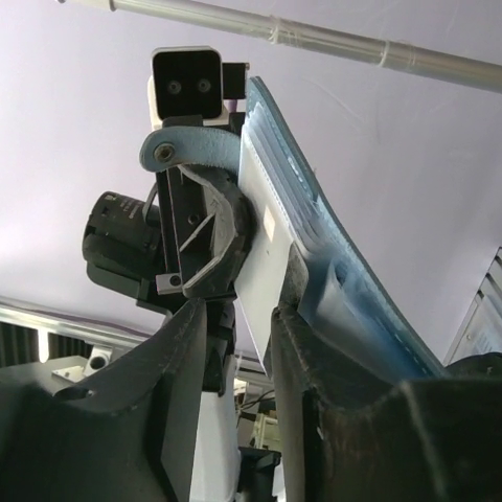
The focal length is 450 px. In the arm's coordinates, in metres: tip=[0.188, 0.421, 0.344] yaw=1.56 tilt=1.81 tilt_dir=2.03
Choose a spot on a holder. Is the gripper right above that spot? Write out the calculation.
Holder: pixel (329, 241)
Spot straight below the gripper: right of the picture
Gap right in the picture ≈ 0.023 m, ignoring height (the point only appears left of the landing spot because of the viewpoint)
Gap up in the picture ≈ -0.028 m
Picture right, in the arm's axes = (cos(yaw), sin(yaw)) = (cos(1.56), sin(1.56)) = (0.011, 1.000)
Picture up, in the arm's axes = (-sin(yaw), cos(yaw)) = (-1.000, 0.011)
Move = gap right × picture right + gap up × picture up = 0.023 × (0.011, 1.000) + (-0.028) × (-1.000, 0.011) = (0.028, 0.023) m
Goal = tip + move = (0.188, 0.421) + (0.028, 0.023) = (0.216, 0.444) m
Length of the move = √(0.028² + 0.023²) = 0.036 m
Lined up (within 0.02 m)? 0.036 ≥ 0.02, so no
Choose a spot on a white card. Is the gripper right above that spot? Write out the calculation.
White card: pixel (259, 252)
Spot straight below the gripper: right of the picture
Gap right in the picture ≈ 0.026 m, ignoring height (the point only appears left of the landing spot because of the viewpoint)
Gap up in the picture ≈ 0.015 m
Picture right, in the arm's axes = (cos(yaw), sin(yaw)) = (cos(1.56), sin(1.56)) = (0.011, 1.000)
Picture up, in the arm's axes = (-sin(yaw), cos(yaw)) = (-1.000, 0.011)
Move = gap right × picture right + gap up × picture up = 0.026 × (0.011, 1.000) + 0.015 × (-1.000, 0.011) = (-0.015, 0.026) m
Goal = tip + move = (0.188, 0.421) + (-0.015, 0.026) = (0.173, 0.447) m
Length of the move = √((-0.015)² + 0.026²) = 0.030 m
Lined up (within 0.02 m)? 0.030 ≥ 0.02, so no
